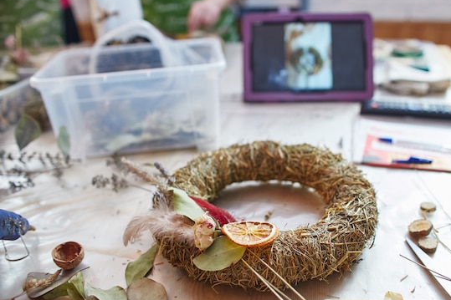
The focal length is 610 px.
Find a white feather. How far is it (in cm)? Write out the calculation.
Pixel: (160, 226)
Edges: (125, 227), (192, 225)
Size in pixels = √((192 − 125)² + (227 − 225)²) = 67 px
Real size ≈ 7.3 cm
Depth = focal length × real size ÷ size in pixels = 610 × 7.3 ÷ 67 = 66.5 cm
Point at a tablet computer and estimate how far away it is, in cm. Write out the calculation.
Pixel: (307, 57)
Edges: (243, 57), (371, 57)
Size in pixels = 371 − 243 = 128 px
Real size ≈ 21.6 cm
Depth = focal length × real size ÷ size in pixels = 610 × 21.6 ÷ 128 = 102.9 cm
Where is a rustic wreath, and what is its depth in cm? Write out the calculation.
Pixel: (289, 245)
Edges: (156, 203), (377, 215)
Size in pixels = √((377 − 156)² + (215 − 203)²) = 221 px
Real size ≈ 25.1 cm
Depth = focal length × real size ÷ size in pixels = 610 × 25.1 ÷ 221 = 69.3 cm
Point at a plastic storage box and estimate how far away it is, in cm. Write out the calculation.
Pixel: (134, 95)
Edges: (43, 100), (217, 90)
Size in pixels = √((217 − 43)² + (100 − 90)²) = 174 px
Real size ≈ 25.9 cm
Depth = focal length × real size ÷ size in pixels = 610 × 25.9 ÷ 174 = 90.8 cm
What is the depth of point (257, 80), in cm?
104.9
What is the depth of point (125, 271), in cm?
67.9
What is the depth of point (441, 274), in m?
0.66
